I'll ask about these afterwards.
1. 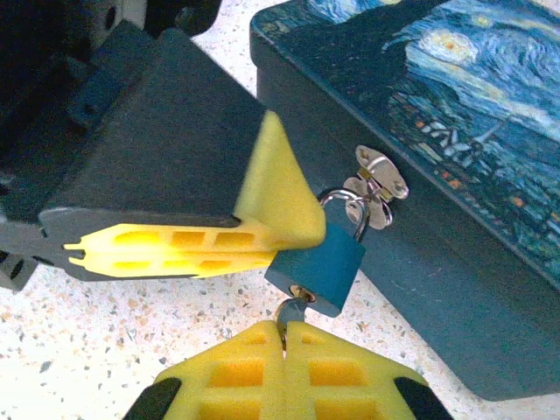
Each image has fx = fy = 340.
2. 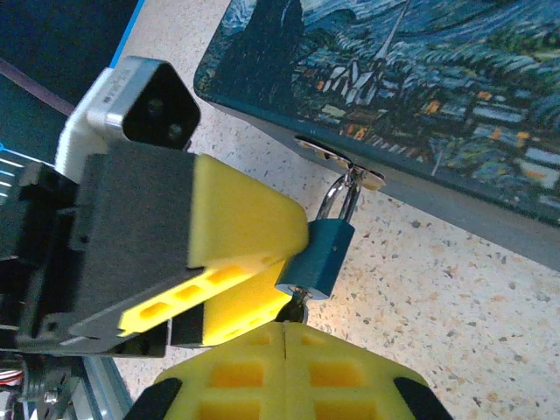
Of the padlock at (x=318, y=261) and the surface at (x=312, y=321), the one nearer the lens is the padlock at (x=318, y=261).
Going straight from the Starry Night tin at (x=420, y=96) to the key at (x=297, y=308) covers 6.8 cm.
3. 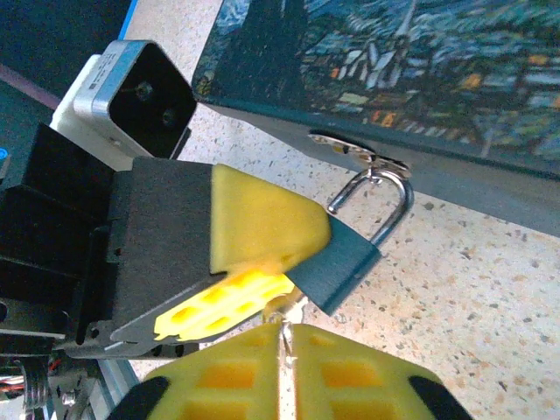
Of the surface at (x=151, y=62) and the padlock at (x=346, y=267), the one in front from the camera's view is the padlock at (x=346, y=267).
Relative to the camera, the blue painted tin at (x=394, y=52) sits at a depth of 8.0 cm.
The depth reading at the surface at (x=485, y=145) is 6.3 cm.
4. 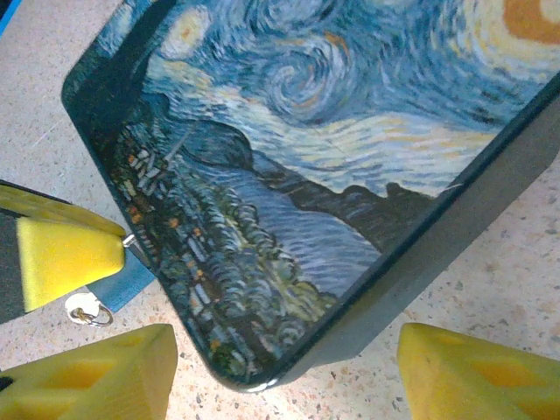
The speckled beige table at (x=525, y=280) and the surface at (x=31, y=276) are 17.5 cm apart.
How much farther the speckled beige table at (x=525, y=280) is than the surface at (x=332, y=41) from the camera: 2.5 cm.
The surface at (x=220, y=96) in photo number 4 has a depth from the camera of 10.9 cm.
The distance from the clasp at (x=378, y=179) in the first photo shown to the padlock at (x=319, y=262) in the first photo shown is 3.6 cm.
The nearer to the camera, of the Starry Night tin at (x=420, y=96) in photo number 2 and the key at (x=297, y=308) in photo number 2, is the Starry Night tin.
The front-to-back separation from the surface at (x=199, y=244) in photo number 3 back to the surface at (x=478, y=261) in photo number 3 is 2.7 cm.
